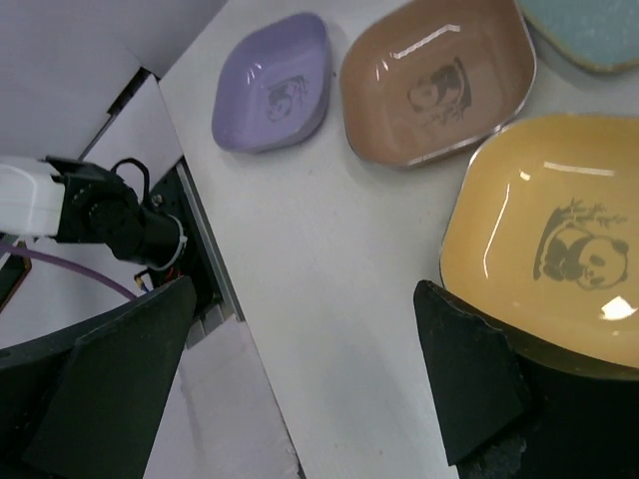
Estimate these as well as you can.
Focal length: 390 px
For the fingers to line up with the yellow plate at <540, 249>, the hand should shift 15.2 cm to the right.
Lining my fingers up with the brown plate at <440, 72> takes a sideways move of 10.7 cm to the right.
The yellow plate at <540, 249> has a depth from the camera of 25.8 cm.
